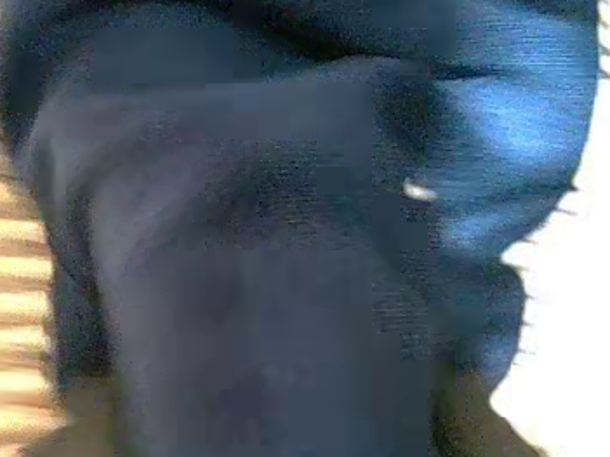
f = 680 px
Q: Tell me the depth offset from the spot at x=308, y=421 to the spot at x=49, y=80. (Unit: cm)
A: 3.1 cm
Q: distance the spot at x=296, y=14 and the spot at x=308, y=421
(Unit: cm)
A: 6.5 cm
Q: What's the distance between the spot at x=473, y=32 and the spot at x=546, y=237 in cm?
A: 3.7 cm
